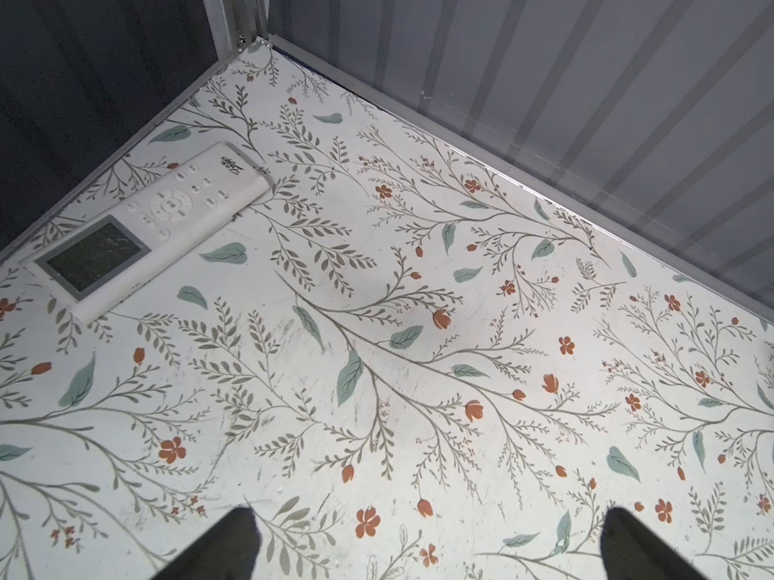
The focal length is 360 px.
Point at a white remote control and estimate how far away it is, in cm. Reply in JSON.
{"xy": [127, 244], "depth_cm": 24.6}
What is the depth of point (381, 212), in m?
0.329
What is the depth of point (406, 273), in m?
0.311
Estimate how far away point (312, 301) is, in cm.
28.1
